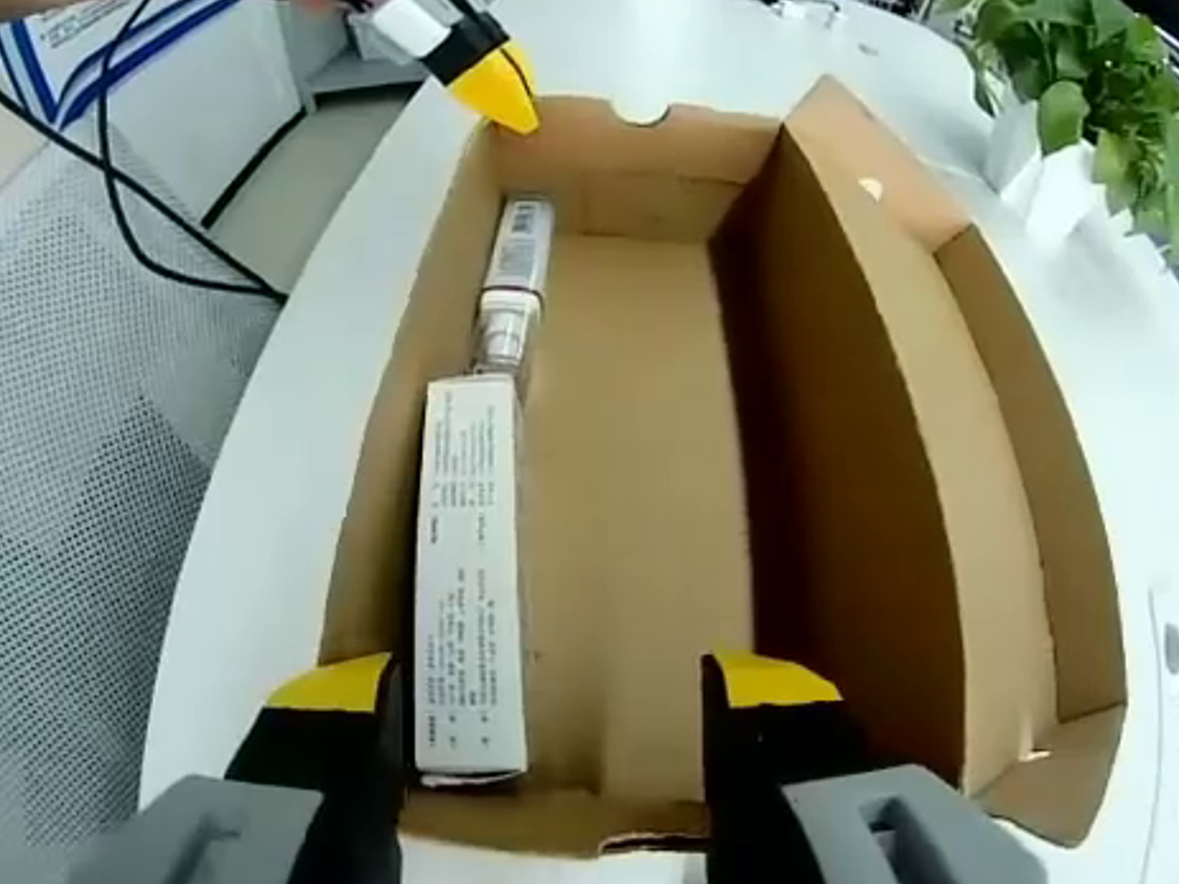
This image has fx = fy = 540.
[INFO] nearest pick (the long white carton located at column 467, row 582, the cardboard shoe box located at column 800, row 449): The long white carton.
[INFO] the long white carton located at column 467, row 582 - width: 2.7 centimetres.
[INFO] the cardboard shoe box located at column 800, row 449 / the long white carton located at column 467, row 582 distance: 14.9 centimetres.
